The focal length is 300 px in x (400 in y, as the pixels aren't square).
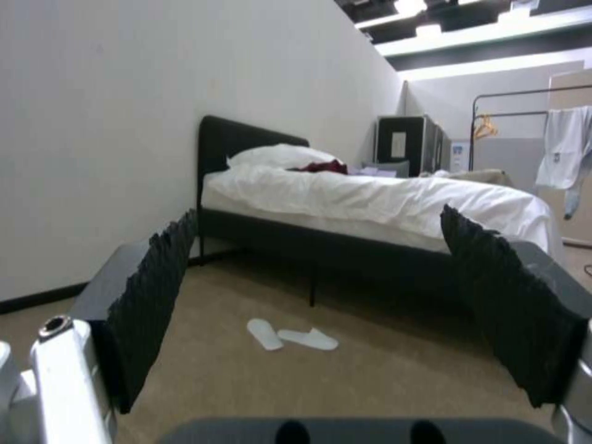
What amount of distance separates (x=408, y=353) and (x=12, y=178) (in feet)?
5.959

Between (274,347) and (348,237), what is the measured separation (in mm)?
538

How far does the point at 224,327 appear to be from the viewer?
1379 mm

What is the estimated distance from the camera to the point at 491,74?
5031 millimetres

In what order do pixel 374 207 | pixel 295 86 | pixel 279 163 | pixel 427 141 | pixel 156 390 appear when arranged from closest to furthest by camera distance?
pixel 156 390 → pixel 374 207 → pixel 279 163 → pixel 295 86 → pixel 427 141

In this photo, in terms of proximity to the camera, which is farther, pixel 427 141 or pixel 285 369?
pixel 427 141

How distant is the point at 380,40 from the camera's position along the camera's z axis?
7798 mm

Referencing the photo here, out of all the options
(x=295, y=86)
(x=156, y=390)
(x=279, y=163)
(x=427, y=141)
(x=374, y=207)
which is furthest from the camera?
(x=427, y=141)

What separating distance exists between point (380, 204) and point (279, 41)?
72.19 inches

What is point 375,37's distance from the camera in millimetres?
7754

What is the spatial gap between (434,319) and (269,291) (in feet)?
3.057

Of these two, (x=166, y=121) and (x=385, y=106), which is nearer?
(x=166, y=121)

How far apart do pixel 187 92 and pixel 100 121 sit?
569mm

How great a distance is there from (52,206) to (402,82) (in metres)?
5.821

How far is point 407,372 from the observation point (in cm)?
113.3

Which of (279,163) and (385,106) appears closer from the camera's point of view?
(279,163)

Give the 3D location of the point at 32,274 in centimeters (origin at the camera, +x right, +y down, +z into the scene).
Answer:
(-124.3, 19.0, 139.7)

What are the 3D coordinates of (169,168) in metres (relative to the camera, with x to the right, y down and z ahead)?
(-0.817, -0.257, 1.924)

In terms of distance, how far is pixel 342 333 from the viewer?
1386 millimetres

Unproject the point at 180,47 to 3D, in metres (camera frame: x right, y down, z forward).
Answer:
(-0.736, -0.835, 1.908)

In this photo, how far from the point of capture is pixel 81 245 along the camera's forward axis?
1557 millimetres

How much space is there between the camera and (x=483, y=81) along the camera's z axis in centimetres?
510.4

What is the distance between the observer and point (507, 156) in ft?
15.790
